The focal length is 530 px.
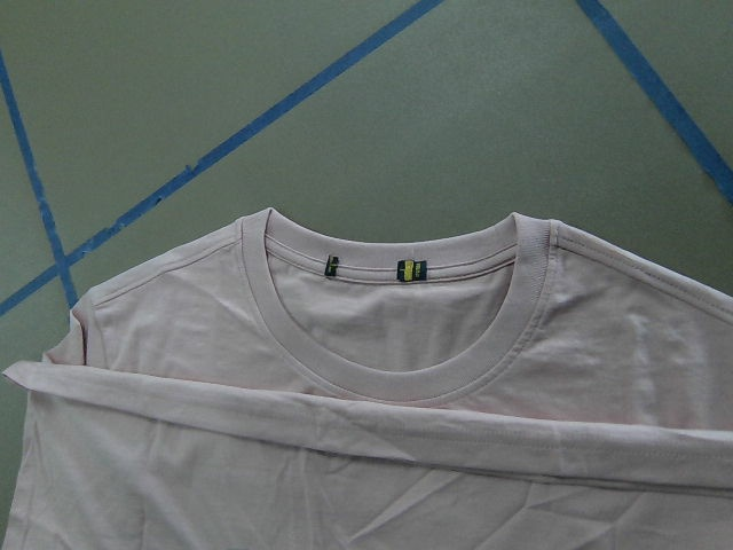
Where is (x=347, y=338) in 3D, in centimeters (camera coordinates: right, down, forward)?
(-1.2, 3.8, 31.1)

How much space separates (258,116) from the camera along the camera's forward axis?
357 mm

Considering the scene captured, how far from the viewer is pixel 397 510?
28.5cm

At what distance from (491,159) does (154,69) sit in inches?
10.43

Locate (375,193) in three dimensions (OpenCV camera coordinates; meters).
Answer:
(0.004, -0.048, 0.319)

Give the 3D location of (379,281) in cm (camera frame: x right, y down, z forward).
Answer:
(0.7, 0.5, 30.9)

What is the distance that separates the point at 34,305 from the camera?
400 millimetres

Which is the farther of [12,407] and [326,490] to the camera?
[12,407]

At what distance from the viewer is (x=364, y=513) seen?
0.955 ft

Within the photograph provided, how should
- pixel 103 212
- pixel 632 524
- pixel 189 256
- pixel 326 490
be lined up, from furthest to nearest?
pixel 103 212, pixel 189 256, pixel 326 490, pixel 632 524

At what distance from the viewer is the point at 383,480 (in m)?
0.290

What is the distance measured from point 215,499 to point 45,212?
26.0 centimetres

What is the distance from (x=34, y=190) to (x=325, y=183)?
0.835 ft

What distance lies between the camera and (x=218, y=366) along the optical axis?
0.337 m

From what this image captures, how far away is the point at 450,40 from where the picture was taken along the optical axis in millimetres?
319

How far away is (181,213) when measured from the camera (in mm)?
366

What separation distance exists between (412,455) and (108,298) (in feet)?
0.792

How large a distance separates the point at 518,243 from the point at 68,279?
322 mm

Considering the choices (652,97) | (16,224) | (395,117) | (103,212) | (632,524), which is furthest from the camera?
(16,224)

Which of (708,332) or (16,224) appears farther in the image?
(16,224)

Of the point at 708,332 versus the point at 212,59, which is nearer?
the point at 708,332

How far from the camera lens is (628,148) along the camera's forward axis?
0.902ft

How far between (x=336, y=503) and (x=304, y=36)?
0.295 meters
